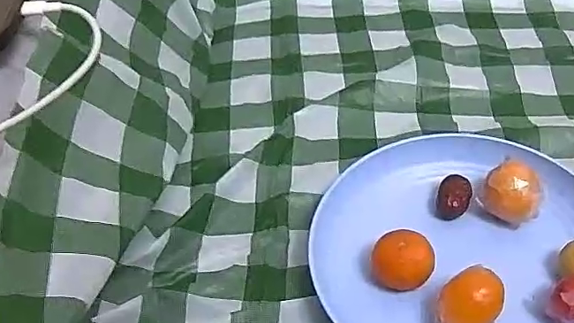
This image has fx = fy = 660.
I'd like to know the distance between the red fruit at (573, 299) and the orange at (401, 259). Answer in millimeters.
102 mm.

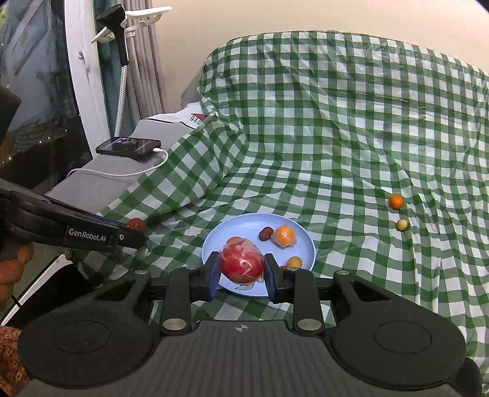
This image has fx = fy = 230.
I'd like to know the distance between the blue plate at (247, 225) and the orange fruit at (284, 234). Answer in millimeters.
89 mm.

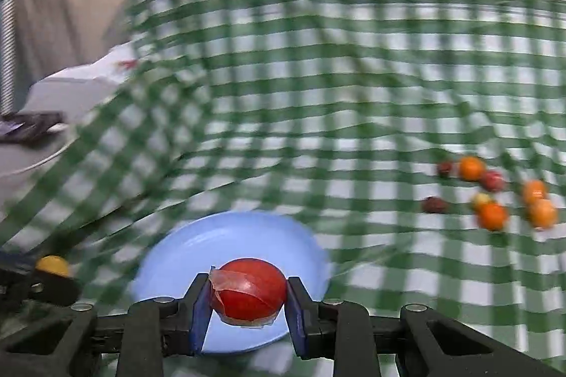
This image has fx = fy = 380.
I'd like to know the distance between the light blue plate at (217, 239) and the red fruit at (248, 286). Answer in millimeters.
326 mm.

